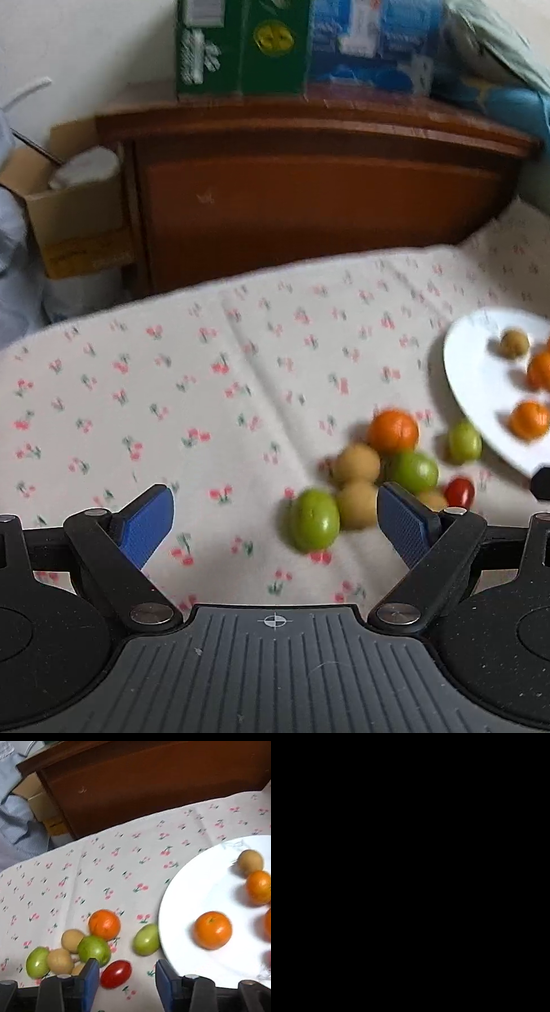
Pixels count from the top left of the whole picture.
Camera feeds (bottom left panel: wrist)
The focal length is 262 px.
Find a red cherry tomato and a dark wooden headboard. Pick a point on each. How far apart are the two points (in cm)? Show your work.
Red cherry tomato: pixel (115, 973), depth ~ 22.3 cm
Dark wooden headboard: pixel (163, 759), depth ~ 36.2 cm
Gap across the image ~ 29.5 cm
Depth gap = 36.2 - 22.3 = 13.9 cm
Distance = sqrt(gap across the image**2 + depth gap**2) = sqrt(29.5**2 + 13.9**2) = 32.6 cm
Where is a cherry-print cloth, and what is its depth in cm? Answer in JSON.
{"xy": [66, 892], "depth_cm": 35.4}
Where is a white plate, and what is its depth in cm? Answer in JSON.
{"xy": [184, 892], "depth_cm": 26.3}
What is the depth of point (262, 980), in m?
0.17
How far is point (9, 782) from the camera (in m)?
0.60
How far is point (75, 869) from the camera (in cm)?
38.3
